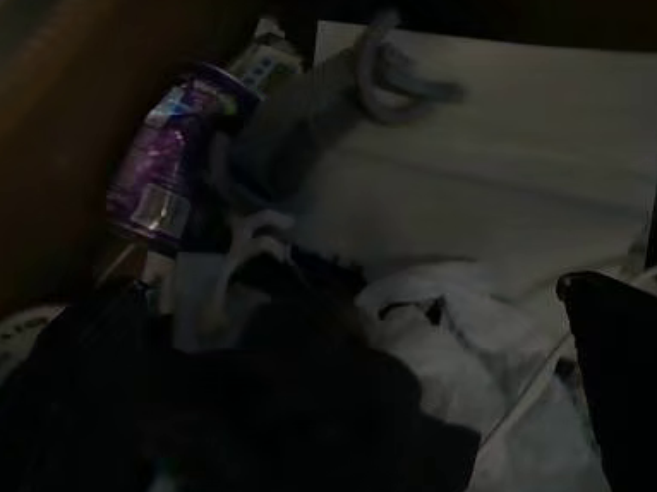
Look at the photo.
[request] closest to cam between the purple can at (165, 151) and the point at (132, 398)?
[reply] the point at (132, 398)
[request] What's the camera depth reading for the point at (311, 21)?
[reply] 44.6 cm
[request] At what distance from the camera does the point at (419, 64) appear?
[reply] 40.7 cm
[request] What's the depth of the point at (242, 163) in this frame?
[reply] 36.8 cm
